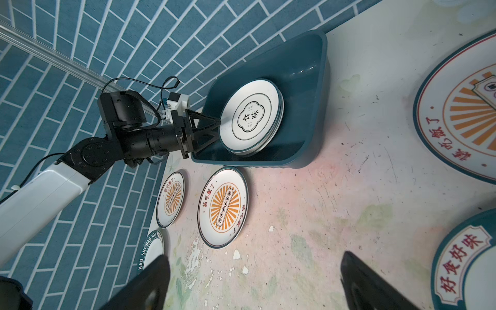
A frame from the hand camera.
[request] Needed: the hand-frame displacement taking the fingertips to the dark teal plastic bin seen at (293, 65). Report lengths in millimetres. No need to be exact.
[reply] 97 mm right / 93 mm up / 374 mm forward.
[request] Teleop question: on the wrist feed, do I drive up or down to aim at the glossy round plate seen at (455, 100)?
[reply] Up.
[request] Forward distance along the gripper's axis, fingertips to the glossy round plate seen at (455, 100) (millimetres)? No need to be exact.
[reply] 164 mm.
